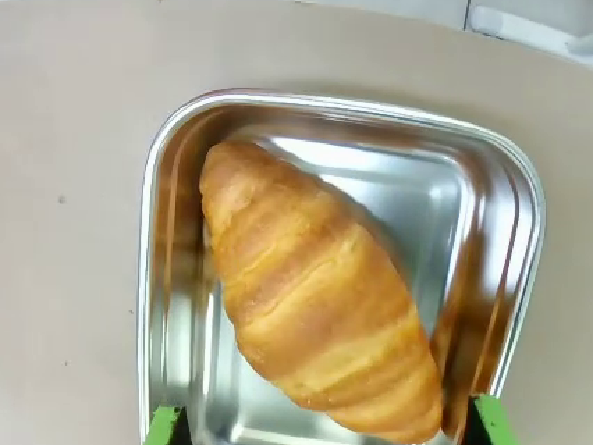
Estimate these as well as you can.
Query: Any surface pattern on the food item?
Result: diagonal ridges or bands across it
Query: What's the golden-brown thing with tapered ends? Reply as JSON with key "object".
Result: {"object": "croissant"}
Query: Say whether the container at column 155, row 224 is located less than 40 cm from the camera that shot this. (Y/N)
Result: Y
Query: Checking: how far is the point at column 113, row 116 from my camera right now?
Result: 20.9 cm
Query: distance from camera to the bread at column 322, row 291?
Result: 17.1 cm
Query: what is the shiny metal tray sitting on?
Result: a beige surface
